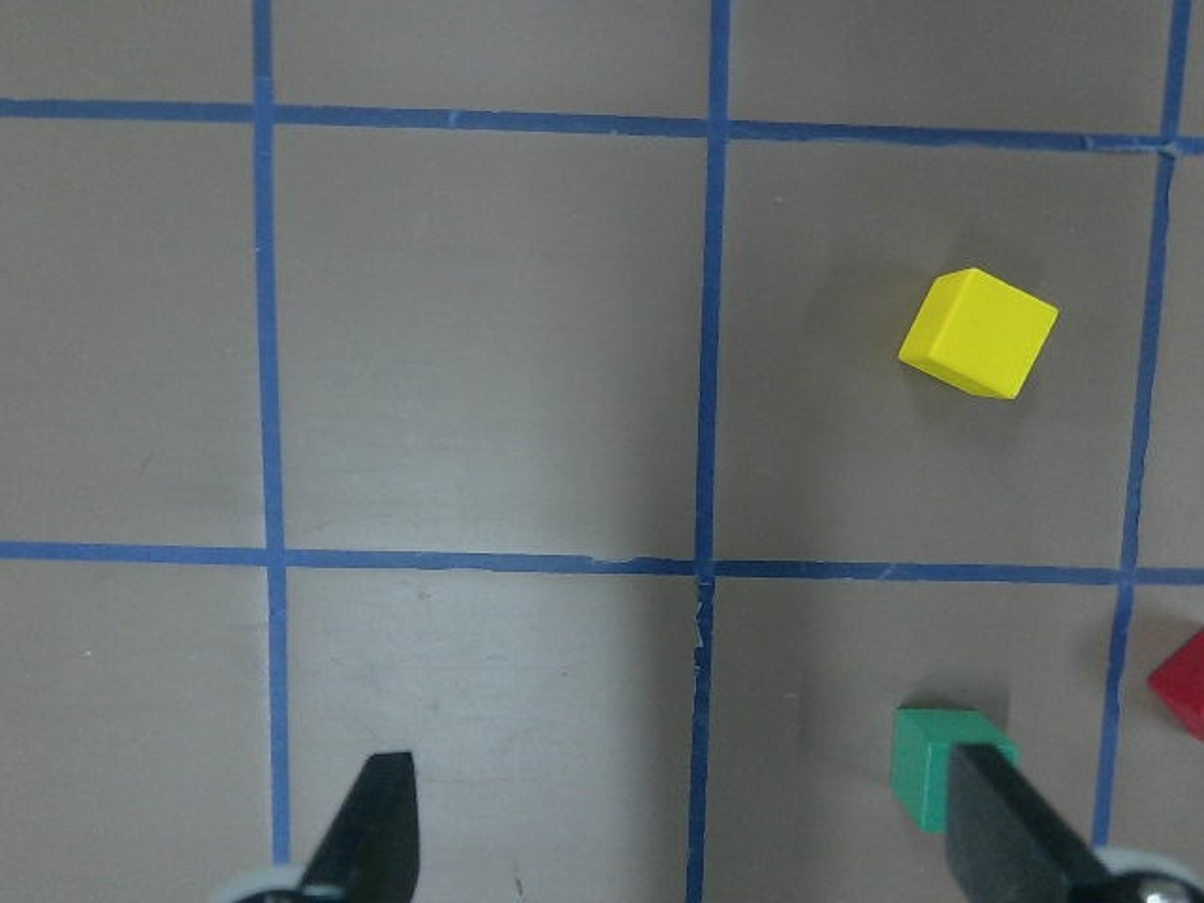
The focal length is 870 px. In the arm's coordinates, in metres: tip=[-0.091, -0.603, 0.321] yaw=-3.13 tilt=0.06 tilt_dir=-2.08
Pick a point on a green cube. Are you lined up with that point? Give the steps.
Green cube: at (926, 734)
Spot straight below the gripper: (617, 521)
Offset right in the picture ≈ 0.163 m
Offset up in the picture ≈ -0.115 m
Picture right, in the arm's axes = (cos(yaw), sin(yaw)) = (cos(-3.13), sin(-3.13)) = (-1.000, -0.012)
Picture up, in the arm's axes = (-sin(yaw), cos(yaw)) = (0.012, -1.000)
Move = offset right · picture right + offset up · picture up = 0.163 · (-1.000, -0.012) + (-0.115) · (0.012, -1.000) = (-0.164, 0.113) m
New position = tip + move = (-0.091, -0.603) + (-0.164, 0.113) = (-0.255, -0.490) m
Length of the move = √((-0.164)² + 0.113²) = 0.199 m
Lined up (within 0.02 m)? 0.199 ≥ 0.02, so no
